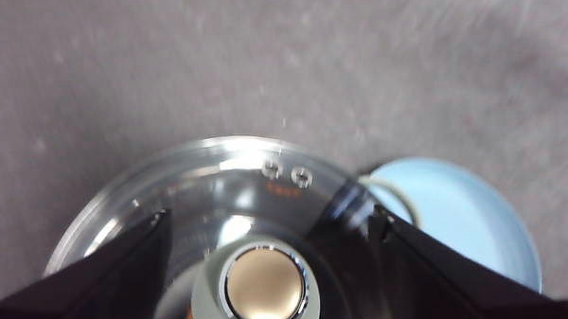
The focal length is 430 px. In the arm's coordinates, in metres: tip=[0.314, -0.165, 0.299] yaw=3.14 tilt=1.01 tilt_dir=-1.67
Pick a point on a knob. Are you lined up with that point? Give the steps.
Knob: at (265, 288)
Going straight down, the gripper lands at: (244, 305)
Offset right in the image ≈ 0.010 m
Offset up in the image ≈ 0.008 m
Image right, in the arm's axes = (cos(yaw), sin(yaw)) = (cos(3.14), sin(3.14)) = (-1.000, 0.002)
Image up, in the arm's axes = (-sin(yaw), cos(yaw)) = (-0.002, -1.000)
Move = offset right · image right + offset up · image up = 0.010 · (-1.000, 0.002) + 0.008 · (-0.002, -1.000) = (-0.010, -0.008) m
Goal = tip + move = (0.314, -0.165) + (-0.010, -0.008) = (0.304, -0.173) m
Length of the move = √((-0.010)² + (-0.008)²) = 0.013 m
Lined up (within 0.02 m)? 0.013 < 0.02, so yes
